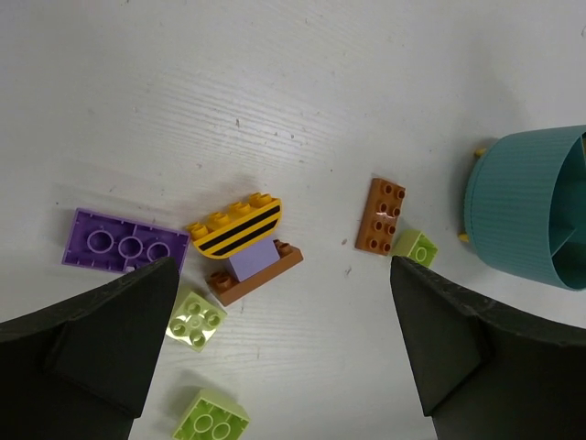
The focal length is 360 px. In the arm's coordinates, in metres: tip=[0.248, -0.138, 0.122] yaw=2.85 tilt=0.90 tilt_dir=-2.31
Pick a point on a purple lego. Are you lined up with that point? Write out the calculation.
Purple lego: pixel (111, 243)
Spot straight below the gripper: (222, 240)
Gap right in the image: about -0.061 m
Gap up in the image: about 0.002 m
Image right, in the arm's axes = (cos(yaw), sin(yaw)) = (cos(2.85), sin(2.85)) = (-0.958, 0.287)
Image up, in the arm's axes = (-sin(yaw), cos(yaw)) = (-0.287, -0.958)
Move = gap right * image right + gap up * image up = -0.061 * (-0.958, 0.287) + 0.002 * (-0.287, -0.958) = (0.058, -0.019) m
New position = tip + move = (0.248, -0.138) + (0.058, -0.019) = (0.306, -0.157) m
Distance to move = sqrt(0.058^2 + (-0.019)^2) = 0.061 m
Lined up (within 0.02 m)? 0.061 >= 0.02, so no
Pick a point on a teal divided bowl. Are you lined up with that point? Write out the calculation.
Teal divided bowl: pixel (526, 190)
Spot straight below the gripper: (222, 240)
Gap right in the image: about 0.244 m
Gap up in the image: about 0.028 m
Image right, in the arm's axes = (cos(yaw), sin(yaw)) = (cos(2.85), sin(2.85)) = (-0.958, 0.287)
Image up, in the arm's axes = (-sin(yaw), cos(yaw)) = (-0.287, -0.958)
Move = gap right * image right + gap up * image up = 0.244 * (-0.958, 0.287) + 0.028 * (-0.287, -0.958) = (-0.242, 0.043) m
New position = tip + move = (0.248, -0.138) + (-0.242, 0.043) = (0.006, -0.095) m
Distance to move = sqrt((-0.242)^2 + 0.043^2) = 0.246 m
Lined up (within 0.02 m)? 0.246 >= 0.02, so no
